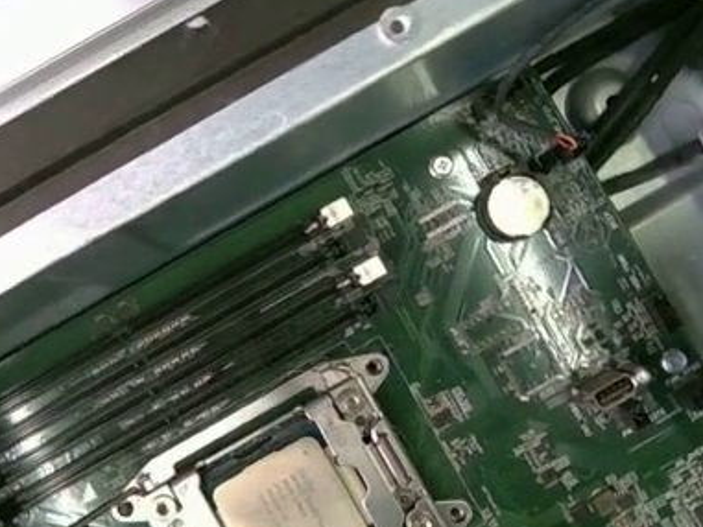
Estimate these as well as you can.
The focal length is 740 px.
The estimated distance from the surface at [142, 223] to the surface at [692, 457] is 22.4 cm.
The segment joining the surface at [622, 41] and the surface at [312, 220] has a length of 13.2 cm.
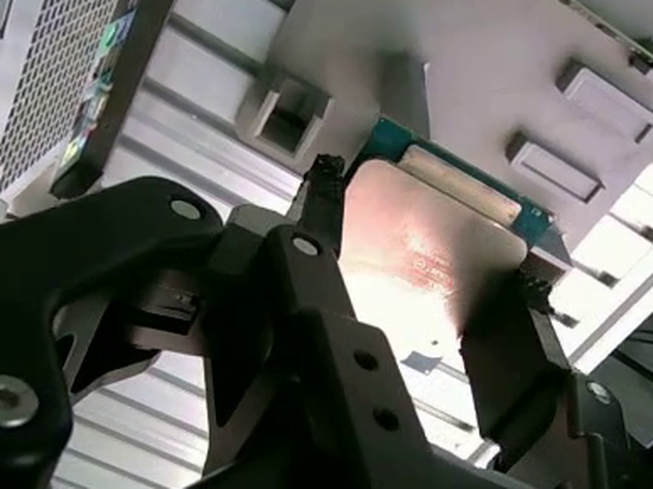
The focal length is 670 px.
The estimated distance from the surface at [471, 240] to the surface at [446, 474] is 7.1 cm.
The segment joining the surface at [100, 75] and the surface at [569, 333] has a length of 33.4 cm.
